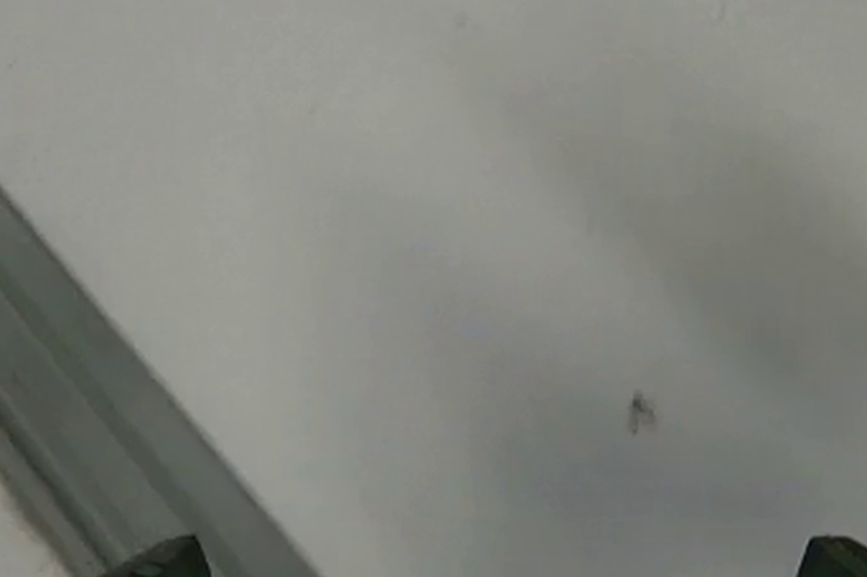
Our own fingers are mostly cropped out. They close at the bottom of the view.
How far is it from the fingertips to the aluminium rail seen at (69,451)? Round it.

0.29 m

